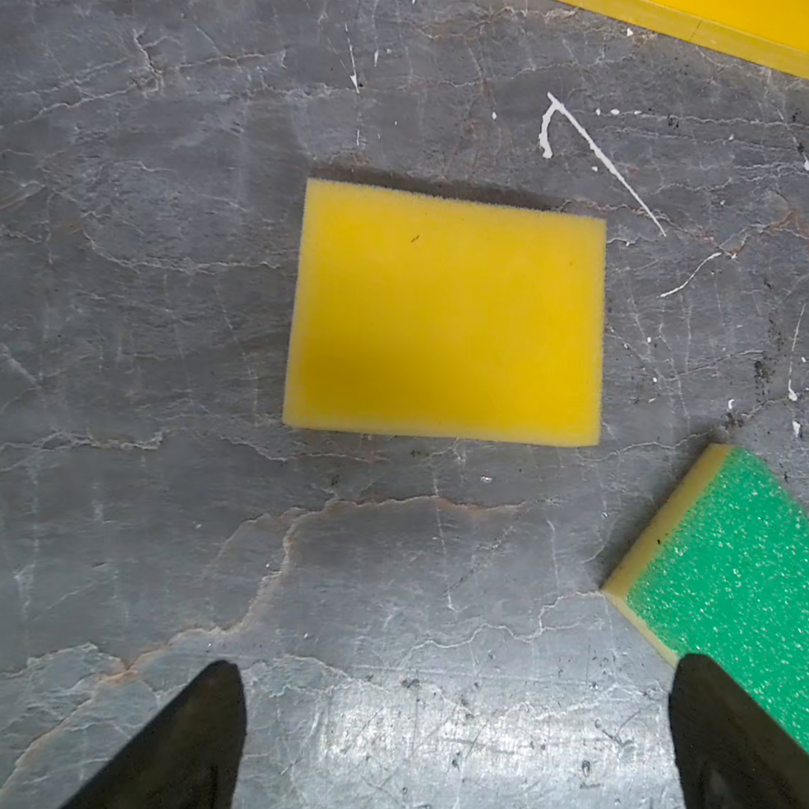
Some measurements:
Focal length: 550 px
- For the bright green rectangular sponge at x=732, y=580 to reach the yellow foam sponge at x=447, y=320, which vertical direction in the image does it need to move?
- up
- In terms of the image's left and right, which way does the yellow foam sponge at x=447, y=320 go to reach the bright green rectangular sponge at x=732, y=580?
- right
